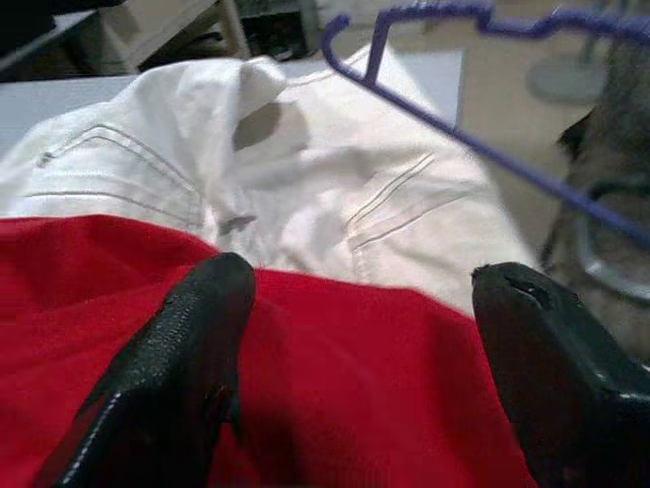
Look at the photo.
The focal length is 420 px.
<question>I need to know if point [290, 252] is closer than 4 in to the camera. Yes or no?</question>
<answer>no</answer>
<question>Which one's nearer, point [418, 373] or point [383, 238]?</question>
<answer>point [418, 373]</answer>
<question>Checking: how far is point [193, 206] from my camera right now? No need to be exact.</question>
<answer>~10 in</answer>
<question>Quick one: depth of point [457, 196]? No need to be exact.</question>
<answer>~9 in</answer>
